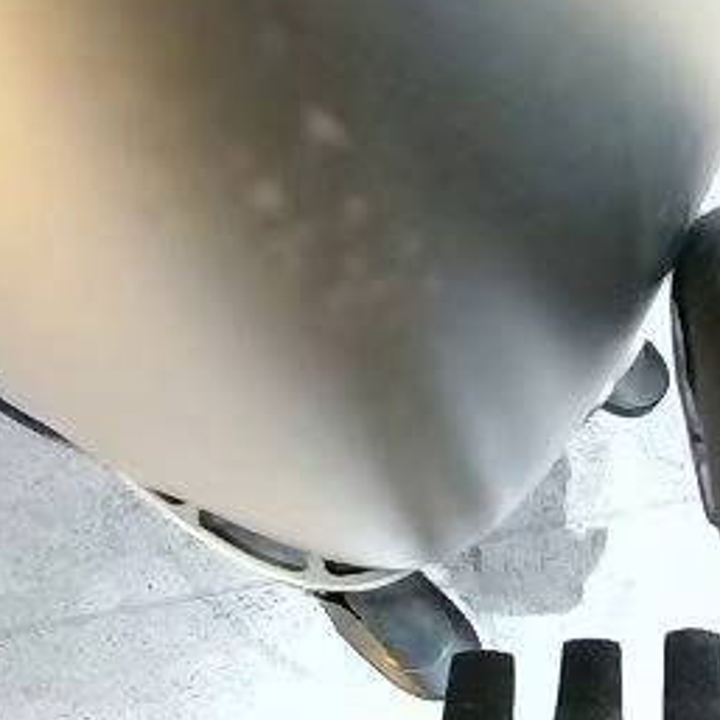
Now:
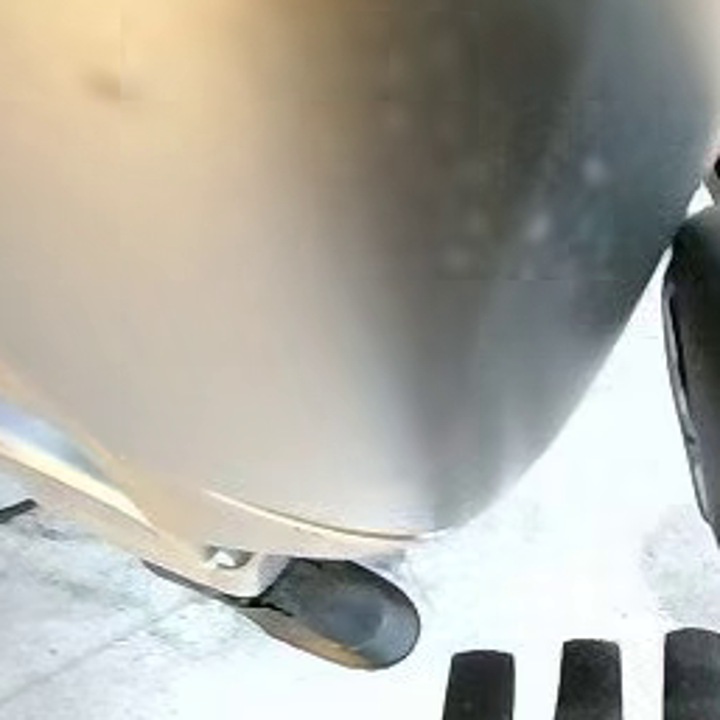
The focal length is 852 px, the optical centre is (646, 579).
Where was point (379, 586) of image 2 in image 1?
[449, 618]
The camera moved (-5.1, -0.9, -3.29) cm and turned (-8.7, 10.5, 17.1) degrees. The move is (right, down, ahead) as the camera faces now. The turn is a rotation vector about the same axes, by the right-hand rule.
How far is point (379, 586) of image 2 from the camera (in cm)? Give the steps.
In image 1: (449, 618)
Lens distortion: small
Without the rotation = (449, 618) rotated by (8.7, -10.5, -17.1) degrees = (280, 572)
Parallax in x = 280 - 379 = -99 px
Pixels from centre = 280 - 646 = -366 px
Depth = (focal length · move right - pixels from centre · move ahead) / parallax = (852 · (-5.1) - (-366) · (-3.29)) / (-99) = (-4345.2 - 1204.14) / (-99) = -5549.34 / (-99) = 56.1 cm
